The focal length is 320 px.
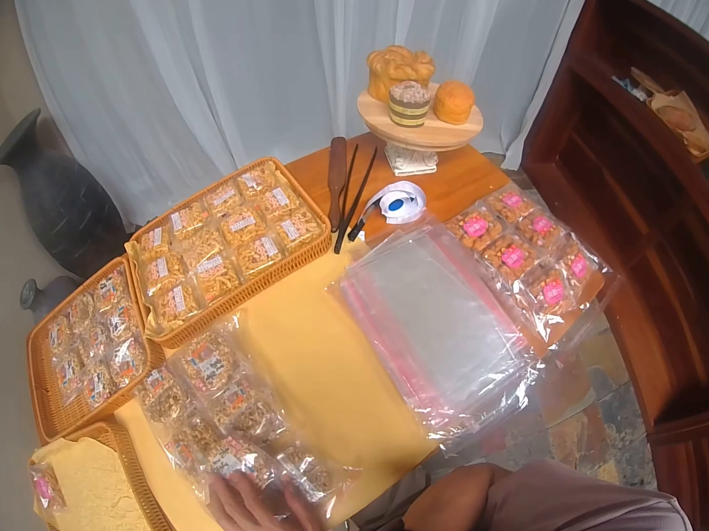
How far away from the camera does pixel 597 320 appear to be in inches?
44.14

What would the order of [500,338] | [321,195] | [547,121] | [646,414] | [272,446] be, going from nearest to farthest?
[272,446] < [500,338] < [321,195] < [646,414] < [547,121]

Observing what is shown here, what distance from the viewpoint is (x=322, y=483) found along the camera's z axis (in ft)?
1.079

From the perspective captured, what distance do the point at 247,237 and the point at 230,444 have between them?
0.324 metres

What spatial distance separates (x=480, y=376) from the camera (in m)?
0.405

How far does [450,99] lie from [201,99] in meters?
1.096

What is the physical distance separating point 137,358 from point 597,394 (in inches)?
60.49

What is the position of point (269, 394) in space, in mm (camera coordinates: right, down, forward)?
(-113, 165, 378)

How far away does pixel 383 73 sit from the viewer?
0.466 m

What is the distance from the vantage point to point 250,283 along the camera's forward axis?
1.523 feet

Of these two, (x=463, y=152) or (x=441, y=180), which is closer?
(x=441, y=180)

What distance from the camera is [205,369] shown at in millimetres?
380

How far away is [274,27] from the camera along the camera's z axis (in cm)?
92.4

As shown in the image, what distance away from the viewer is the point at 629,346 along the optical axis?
1.054m

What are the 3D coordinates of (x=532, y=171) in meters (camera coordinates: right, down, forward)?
(1.091, -0.592, 1.690)

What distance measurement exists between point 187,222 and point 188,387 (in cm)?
29.1

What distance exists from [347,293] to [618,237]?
156.5 centimetres

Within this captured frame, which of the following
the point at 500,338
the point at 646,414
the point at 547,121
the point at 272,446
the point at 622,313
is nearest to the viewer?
the point at 272,446

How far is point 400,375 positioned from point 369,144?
48.2 cm

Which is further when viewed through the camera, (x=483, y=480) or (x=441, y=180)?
(x=441, y=180)

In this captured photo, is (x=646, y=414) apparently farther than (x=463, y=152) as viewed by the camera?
Yes

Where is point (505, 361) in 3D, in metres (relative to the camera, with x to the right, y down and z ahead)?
(0.217, 0.140, 0.409)

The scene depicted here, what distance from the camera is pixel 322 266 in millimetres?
497
